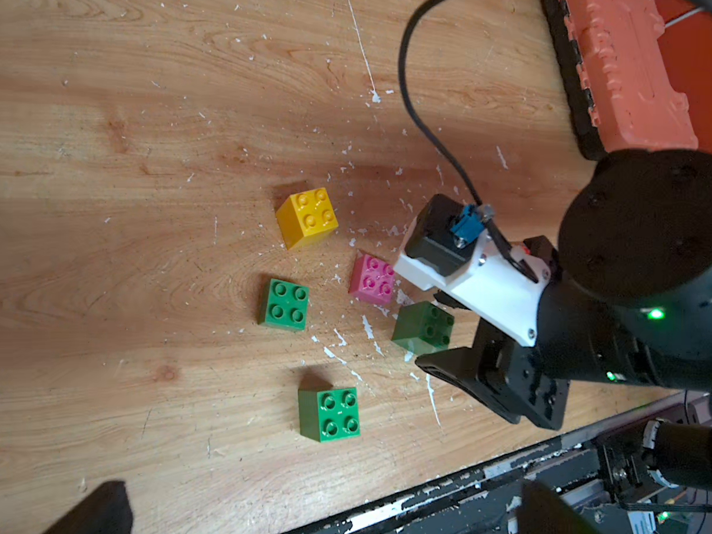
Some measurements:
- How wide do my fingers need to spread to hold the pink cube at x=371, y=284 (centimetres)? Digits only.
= 3.6
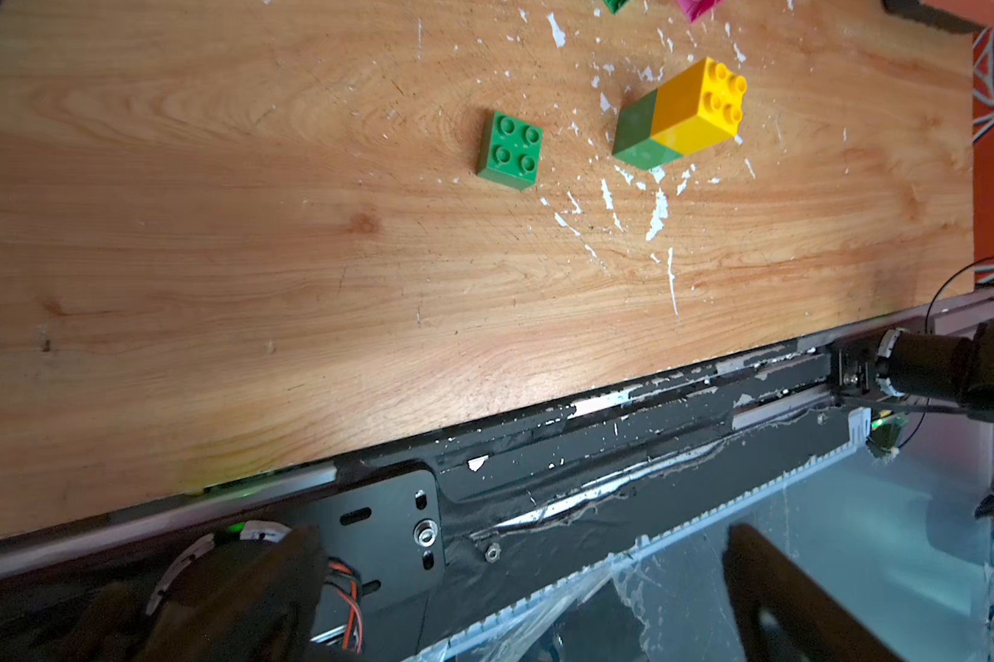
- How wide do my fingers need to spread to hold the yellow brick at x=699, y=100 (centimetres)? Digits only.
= 4.9
